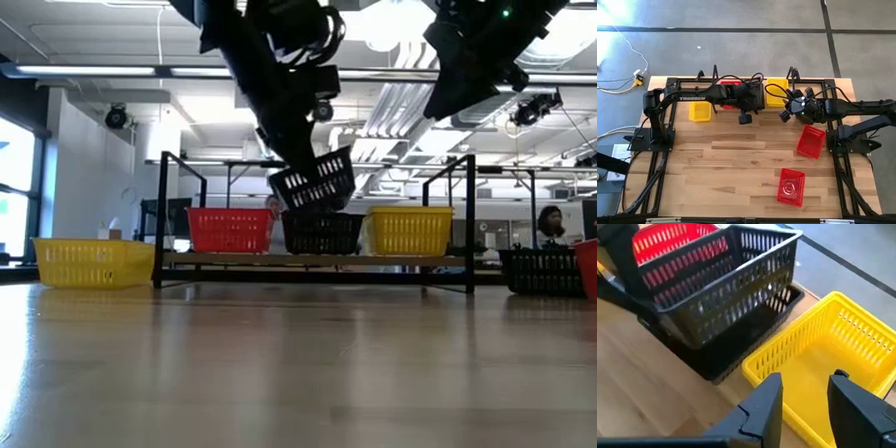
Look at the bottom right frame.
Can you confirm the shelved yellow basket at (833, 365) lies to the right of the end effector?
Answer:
yes
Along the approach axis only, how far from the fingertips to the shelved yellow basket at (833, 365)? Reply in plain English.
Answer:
To be level with the shelved yellow basket at (833, 365), the gripper must still advance 200 mm.
